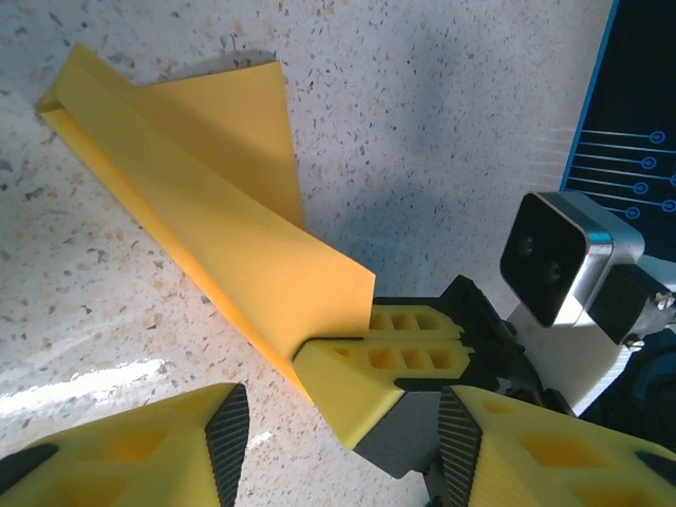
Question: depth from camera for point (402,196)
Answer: About 23.3 centimeters

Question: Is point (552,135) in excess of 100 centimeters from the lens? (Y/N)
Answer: N

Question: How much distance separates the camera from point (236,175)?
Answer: About 13.9 centimeters

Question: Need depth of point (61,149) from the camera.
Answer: About 9.8 centimeters

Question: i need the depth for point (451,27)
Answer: About 22.5 centimeters

